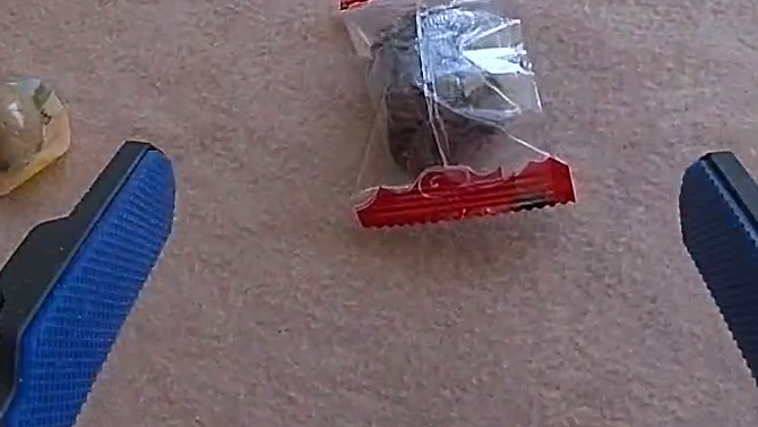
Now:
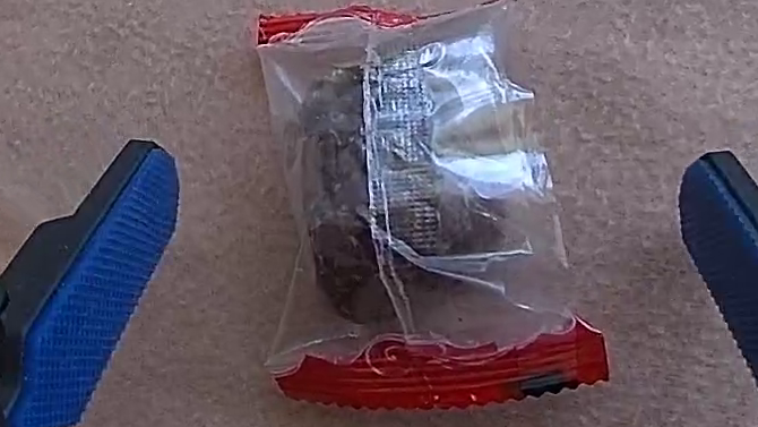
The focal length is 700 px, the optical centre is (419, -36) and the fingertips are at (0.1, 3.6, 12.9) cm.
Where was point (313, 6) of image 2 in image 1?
out of view
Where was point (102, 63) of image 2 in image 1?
[224, 29]
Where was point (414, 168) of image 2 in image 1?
[450, 59]
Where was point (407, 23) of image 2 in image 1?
out of view
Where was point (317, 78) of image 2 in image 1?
[383, 26]
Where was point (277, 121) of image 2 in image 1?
[356, 56]
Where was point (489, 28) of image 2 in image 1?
out of view
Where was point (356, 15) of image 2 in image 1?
out of view
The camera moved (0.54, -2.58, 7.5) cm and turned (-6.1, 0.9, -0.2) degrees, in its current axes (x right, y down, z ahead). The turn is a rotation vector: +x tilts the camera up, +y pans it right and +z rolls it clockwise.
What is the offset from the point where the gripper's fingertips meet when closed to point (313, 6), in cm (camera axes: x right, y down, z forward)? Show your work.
In image 1: out of view, so can't triangulate
Depth by eye ≈ 15.5 cm
Right of the camera = (x - centre x) · depth / focal length = (313 - 419) · 15.5 / 700 = -2.3 cm
Down from the camera = (y - centre y) · depth / focal length = (6 - (-36)) · 15.5 / 700 = 0.9 cm
From the fingertips = (right, down, depth) - fingertips = (-2.3, 0.9, 15.5) - (0.1, 3.6, 12.9) = (-2.4, -2.7, 2.6) cm
Between the fingers? no
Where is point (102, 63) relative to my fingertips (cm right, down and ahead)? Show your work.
In image 1: (224, 29)
Lens distortion: too large to triangulate
Depth by eye ≈ 14.9 cm
Right of the camera ≈ -7.3 cm
Down from the camera ≈ 2.3 cm
From the fingertips = (right, down, depth) - fingertips = (-7.3, 2.3, 14.9) - (0.1, 3.6, 12.9) = (-7.4, -1.3, 2.0) cm
Between the fingers? no
